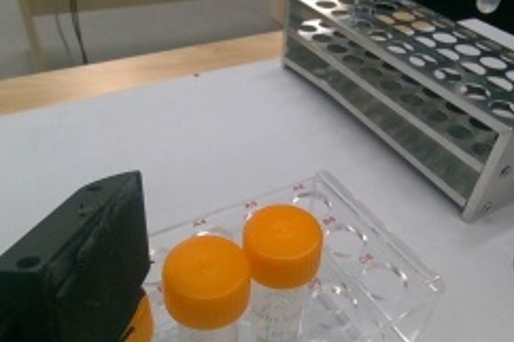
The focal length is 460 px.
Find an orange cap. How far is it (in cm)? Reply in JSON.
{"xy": [283, 230], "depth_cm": 11.7}
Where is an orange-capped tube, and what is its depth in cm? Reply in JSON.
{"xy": [204, 268], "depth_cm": 10.6}
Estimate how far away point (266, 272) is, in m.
0.113
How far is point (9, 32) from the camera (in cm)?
208.6
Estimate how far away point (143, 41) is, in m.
2.062
